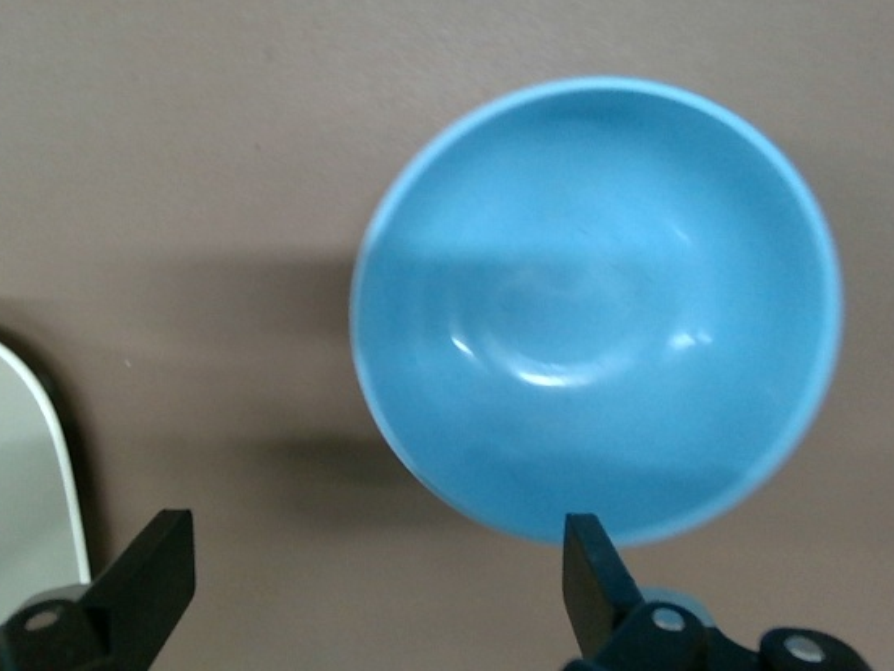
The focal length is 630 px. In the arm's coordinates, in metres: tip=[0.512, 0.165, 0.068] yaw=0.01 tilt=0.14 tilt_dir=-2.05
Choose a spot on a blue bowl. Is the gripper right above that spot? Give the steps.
Blue bowl: at (598, 281)
Spot straight below the gripper: (407, 412)
Error right in the picture ≈ 0.069 m
Error up in the picture ≈ 0.050 m
Picture right, in the arm's axes = (cos(yaw), sin(yaw)) = (cos(0.01), sin(0.01)) = (1.000, 0.010)
Picture up, in the arm's axes = (-sin(yaw), cos(yaw)) = (-0.010, 1.000)
Move = error right * picture right + error up * picture up = 0.069 * (1.000, 0.010) + 0.050 * (-0.010, 1.000) = (0.069, 0.051) m
Goal = tip + move = (0.512, 0.165) + (0.069, 0.051) = (0.581, 0.216) m
Length of the move = sqrt(0.069^2 + 0.051^2) = 0.086 m
Lined up (within 0.02 m)? 0.086 >= 0.02, so no
